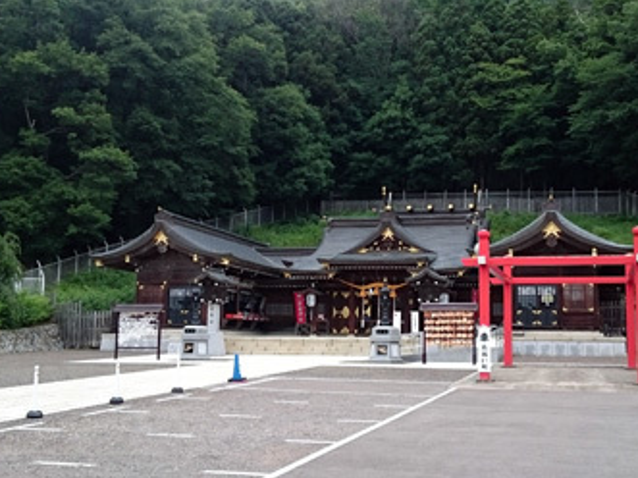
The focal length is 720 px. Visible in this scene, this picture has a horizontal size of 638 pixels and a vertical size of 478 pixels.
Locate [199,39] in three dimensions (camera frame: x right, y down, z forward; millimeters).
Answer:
(-7778, -13181, 48797)

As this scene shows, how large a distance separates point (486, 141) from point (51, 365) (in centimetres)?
4003

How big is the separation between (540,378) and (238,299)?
62.9 ft

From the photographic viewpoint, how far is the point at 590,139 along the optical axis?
49.8 metres

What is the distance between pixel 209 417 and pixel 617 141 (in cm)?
4489

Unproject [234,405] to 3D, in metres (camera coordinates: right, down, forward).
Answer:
(-1.41, 2.82, 12.42)

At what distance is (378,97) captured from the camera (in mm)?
62484

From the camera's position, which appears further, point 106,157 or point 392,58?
point 392,58

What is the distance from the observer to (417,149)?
5707cm

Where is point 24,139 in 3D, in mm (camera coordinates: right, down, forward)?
(-16277, -5529, 42175)

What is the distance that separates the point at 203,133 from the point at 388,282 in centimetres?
2200

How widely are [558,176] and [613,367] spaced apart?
125 feet

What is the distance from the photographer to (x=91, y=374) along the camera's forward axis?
60.4 feet

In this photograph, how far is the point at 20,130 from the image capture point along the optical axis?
4407 cm

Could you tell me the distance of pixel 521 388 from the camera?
1483 centimetres

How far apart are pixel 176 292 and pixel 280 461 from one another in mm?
26580

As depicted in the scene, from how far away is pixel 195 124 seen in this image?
162 ft

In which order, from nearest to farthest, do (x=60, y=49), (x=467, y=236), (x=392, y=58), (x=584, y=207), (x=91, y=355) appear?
(x=91, y=355) → (x=467, y=236) → (x=60, y=49) → (x=584, y=207) → (x=392, y=58)

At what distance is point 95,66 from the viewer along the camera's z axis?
4287cm

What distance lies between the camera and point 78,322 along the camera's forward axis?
103ft

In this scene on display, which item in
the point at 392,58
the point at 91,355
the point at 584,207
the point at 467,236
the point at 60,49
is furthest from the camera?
the point at 392,58

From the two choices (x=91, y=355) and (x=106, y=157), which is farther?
(x=106, y=157)

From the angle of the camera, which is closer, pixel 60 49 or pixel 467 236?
pixel 467 236
